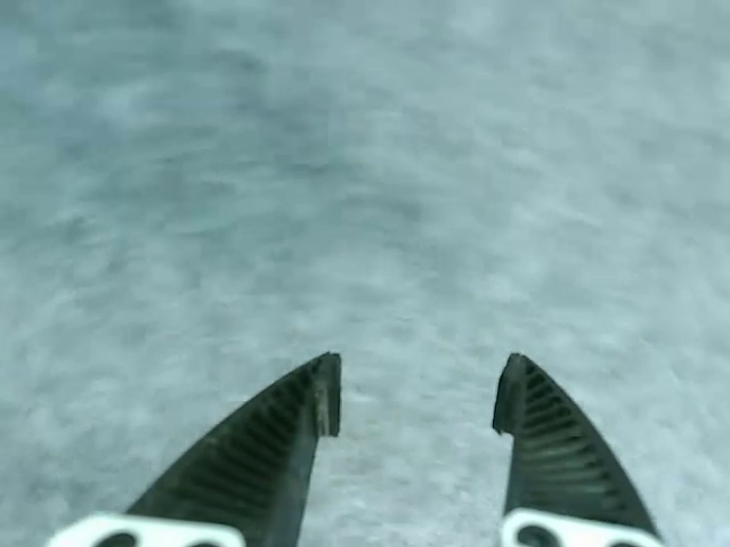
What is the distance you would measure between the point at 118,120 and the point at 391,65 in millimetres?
71

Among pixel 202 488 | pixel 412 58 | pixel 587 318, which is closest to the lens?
pixel 202 488

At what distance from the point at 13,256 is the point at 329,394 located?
0.098 metres

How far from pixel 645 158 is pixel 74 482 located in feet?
0.632

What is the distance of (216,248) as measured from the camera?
0.142 metres

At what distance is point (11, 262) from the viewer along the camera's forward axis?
0.467 feet

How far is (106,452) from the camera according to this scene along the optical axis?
6.23 inches

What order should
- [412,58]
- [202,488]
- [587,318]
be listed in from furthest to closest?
[587,318] > [412,58] > [202,488]

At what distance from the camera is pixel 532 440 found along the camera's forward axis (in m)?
0.096

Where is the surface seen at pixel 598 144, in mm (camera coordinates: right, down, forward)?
(57, -34, 135)

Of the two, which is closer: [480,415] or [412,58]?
[412,58]

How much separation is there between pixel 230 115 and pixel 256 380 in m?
0.075

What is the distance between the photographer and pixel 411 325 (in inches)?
5.85

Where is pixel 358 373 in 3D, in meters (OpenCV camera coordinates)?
(-0.006, 0.029, 0.152)

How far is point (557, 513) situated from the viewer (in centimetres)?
7.9

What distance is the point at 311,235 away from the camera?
5.54 inches

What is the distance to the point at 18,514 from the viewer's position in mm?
164

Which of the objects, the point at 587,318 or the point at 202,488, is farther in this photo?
the point at 587,318

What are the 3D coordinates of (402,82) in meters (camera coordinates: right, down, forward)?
(0.006, -0.048, 0.130)

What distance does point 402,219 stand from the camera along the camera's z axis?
0.140m

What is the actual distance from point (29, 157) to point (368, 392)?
4.41 inches

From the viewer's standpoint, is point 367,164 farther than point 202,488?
Yes
